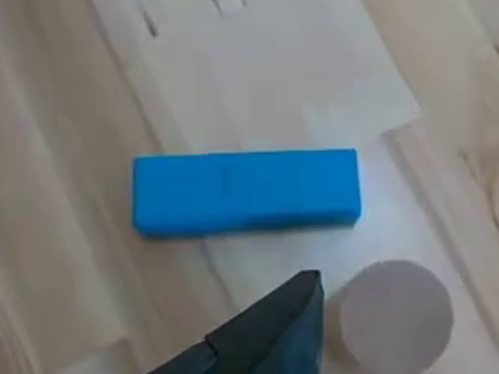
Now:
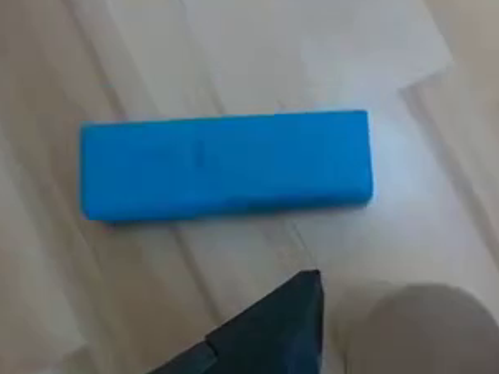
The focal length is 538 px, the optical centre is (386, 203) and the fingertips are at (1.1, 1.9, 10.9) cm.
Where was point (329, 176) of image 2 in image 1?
[327, 197]
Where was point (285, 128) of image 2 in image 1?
[291, 161]
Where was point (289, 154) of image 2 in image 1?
[296, 181]
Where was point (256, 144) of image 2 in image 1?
[271, 173]
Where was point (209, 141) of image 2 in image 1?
[232, 170]
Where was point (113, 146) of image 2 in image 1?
[158, 173]
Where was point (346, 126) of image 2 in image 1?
[339, 160]
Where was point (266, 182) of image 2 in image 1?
[278, 202]
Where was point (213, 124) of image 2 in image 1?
[236, 157]
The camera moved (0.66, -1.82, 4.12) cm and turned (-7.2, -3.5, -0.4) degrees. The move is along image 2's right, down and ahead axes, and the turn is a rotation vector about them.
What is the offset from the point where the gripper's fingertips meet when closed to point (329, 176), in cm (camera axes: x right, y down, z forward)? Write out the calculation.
Match in image 1: (327, 197)
Lens distortion: small
With the camera's turn undone = (327, 197) rotated by (7.2, 3.5, 0.4) degrees = (360, 129)
Shift in y = 129 − 176 = -47 px
Pixels from centre = 129 − 203 = -74 px
Depth = (focal length × move down − pixels from centre × move ahead) / shift = (538 × (-1.82) − (-74) × 4.12) / (-47) = (-979.16 − (-304.88)) / (-47) = -674.28 / (-47) = 14.3 cm
Right of the camera = (x − centre x) × depth / focal length = (329 − 386) × 14.3 / 538 = -1.5 cm
Down from the camera = (y − centre y) × depth / focal length = (176 − 203) × 14.3 / 538 = -0.7 cm
Offset = (right, down, depth) − fingertips = (-1.5, -0.7, 14.3) − (1.1, 1.9, 10.9) = (-2.6, -2.6, 3.4) cm
Would closing now pinch that exact spot? no
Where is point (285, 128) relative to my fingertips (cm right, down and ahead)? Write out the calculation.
Match in image 1: (291, 161)
Lens distortion: small
With the camera's turn undone = (291, 161) rotated by (7.2, 3.5, 0.4) degrees = (324, 92)
Shift in x = 324 − 285 = 39 px
Pixels from centre = 324 − 386 = -62 px
Depth = (focal length × move right − pixels from centre × move ahead) / shift = (538 × 0.66 − (-62) × 4.12) / 39 = (355.08 − (-255.44)) / 39 = 610.52 / 39 = 15.7 cm
Right of the camera = (x − centre x) × depth / focal length = (285 − 386) × 15.7 / 538 = -2.9 cm
Down from the camera = (y − centre y) × depth / focal length = (128 − 203) × 15.7 / 538 = -2.2 cm
Offset = (right, down, depth) − fingertips = (-2.9, -2.2, 15.7) − (1.1, 1.9, 10.9) = (-4.0, -4.1, 4.8) cm
Would closing now pinch that exact spot? no
